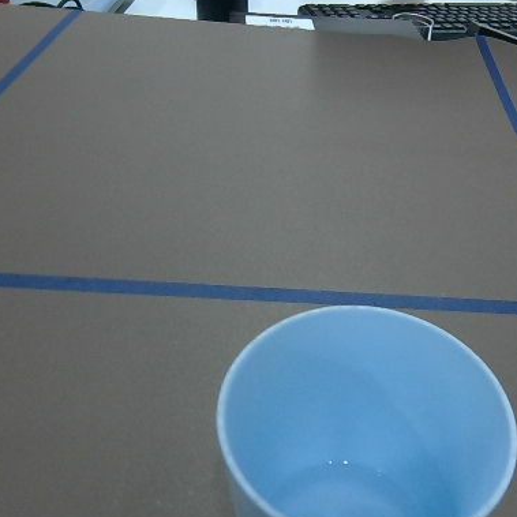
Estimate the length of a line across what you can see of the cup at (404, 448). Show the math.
Real size ≈ 7.1 cm
Edge pixels: (221, 448), (516, 448)
Size in the image = 516 − 221 = 295 px
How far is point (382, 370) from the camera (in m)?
0.201
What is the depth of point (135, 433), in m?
0.244
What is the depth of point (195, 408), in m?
0.256
